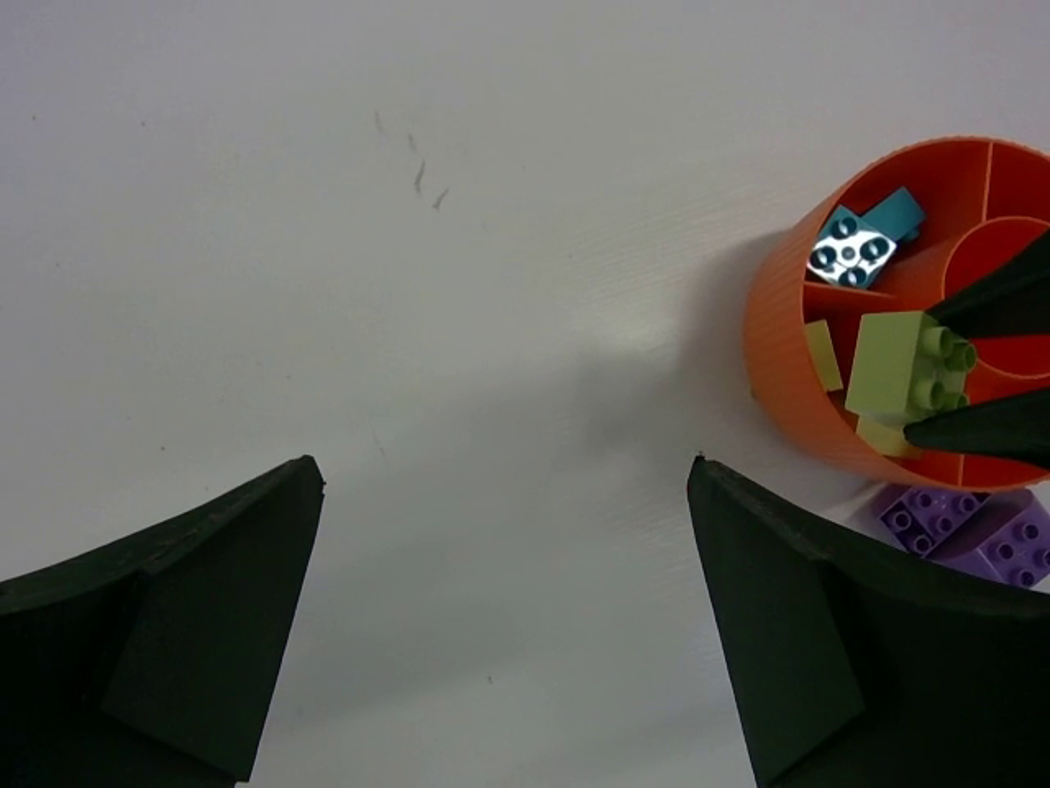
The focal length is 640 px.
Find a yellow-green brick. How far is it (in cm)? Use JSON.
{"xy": [913, 361], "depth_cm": 19.0}
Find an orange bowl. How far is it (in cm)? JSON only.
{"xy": [981, 189], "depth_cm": 26.7}
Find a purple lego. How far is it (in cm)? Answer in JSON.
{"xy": [921, 516], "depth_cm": 33.0}
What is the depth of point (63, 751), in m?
0.070
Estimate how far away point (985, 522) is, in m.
0.324
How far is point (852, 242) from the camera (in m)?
0.279
